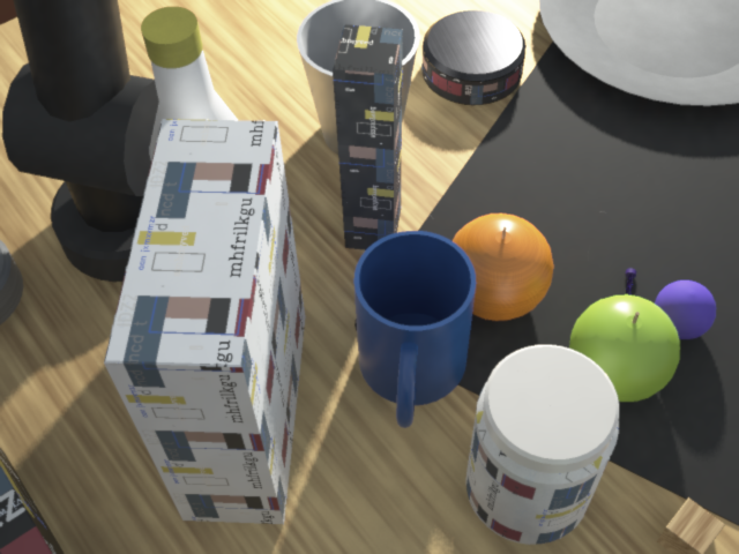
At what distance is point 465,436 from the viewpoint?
61.5 centimetres

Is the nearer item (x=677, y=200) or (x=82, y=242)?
(x=82, y=242)

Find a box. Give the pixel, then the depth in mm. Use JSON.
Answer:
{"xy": [368, 132], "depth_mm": 598}

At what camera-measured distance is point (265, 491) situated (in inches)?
21.31

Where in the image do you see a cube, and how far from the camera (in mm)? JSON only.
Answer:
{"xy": [691, 530], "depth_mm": 552}

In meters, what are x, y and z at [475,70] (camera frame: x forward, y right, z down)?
(0.759, 0.084, -0.164)

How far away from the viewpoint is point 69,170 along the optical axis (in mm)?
606

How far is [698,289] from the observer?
2.062ft

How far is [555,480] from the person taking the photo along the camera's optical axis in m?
0.493

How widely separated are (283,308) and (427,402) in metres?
0.130

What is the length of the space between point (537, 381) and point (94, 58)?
12.56 inches

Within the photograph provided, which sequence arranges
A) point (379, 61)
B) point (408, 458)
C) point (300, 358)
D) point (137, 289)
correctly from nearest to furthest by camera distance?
point (137, 289), point (379, 61), point (408, 458), point (300, 358)

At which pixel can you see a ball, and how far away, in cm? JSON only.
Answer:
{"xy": [687, 307], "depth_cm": 62.2}

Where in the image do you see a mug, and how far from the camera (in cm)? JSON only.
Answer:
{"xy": [413, 297], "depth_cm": 64.7}

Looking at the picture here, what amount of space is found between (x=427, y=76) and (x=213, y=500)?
15.73 inches

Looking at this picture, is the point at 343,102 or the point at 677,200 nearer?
the point at 343,102

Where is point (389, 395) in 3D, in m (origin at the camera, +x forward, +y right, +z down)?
(0.623, 0.013, 0.077)

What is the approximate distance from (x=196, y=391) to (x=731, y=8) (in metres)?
0.631

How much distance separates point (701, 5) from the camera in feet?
2.763

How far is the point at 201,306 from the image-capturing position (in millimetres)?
442

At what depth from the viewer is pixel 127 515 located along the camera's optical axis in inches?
23.23
